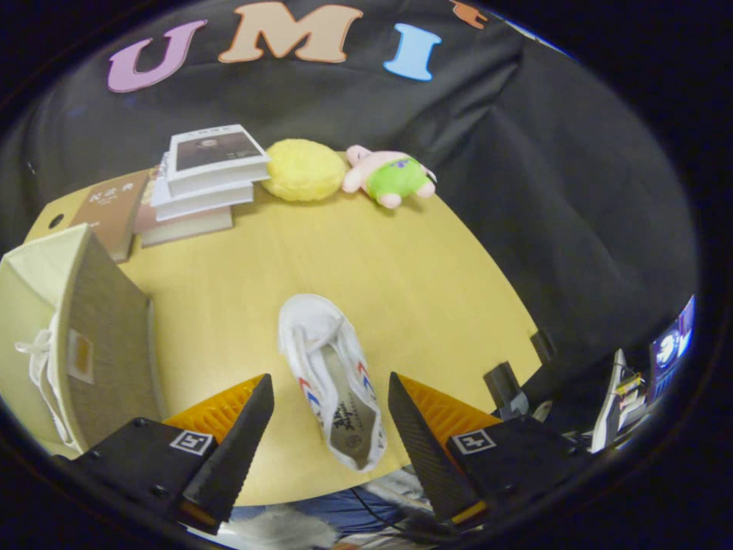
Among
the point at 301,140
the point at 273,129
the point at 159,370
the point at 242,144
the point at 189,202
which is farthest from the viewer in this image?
the point at 273,129

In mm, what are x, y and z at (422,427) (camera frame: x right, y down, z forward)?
(26, 72, 84)

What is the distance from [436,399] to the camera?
0.353 ft

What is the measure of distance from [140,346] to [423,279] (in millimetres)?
441

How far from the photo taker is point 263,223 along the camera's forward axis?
1.297ft

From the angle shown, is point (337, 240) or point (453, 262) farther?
point (453, 262)

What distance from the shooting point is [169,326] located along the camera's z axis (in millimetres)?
246

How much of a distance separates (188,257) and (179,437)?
1.138ft

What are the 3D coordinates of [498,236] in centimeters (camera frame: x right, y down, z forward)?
(54.0, -18.1, 90.5)

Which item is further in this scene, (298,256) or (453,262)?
(453,262)

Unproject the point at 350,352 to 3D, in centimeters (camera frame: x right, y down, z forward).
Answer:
(-1.5, 9.5, 25.7)

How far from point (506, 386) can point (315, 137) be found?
0.883 meters

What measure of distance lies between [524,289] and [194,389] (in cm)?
104.4

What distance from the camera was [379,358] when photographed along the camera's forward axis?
32.1cm

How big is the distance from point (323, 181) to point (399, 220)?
185 millimetres

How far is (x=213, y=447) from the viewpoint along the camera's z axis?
0.054m

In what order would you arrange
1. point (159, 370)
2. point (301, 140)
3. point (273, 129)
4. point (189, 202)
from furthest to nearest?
1. point (273, 129)
2. point (301, 140)
3. point (189, 202)
4. point (159, 370)

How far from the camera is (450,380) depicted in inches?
12.82

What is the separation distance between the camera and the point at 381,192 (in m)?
0.474

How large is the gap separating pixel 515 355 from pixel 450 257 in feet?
0.853

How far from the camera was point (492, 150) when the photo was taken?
79.5cm

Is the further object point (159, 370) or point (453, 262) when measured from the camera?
point (453, 262)

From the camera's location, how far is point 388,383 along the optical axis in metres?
0.301
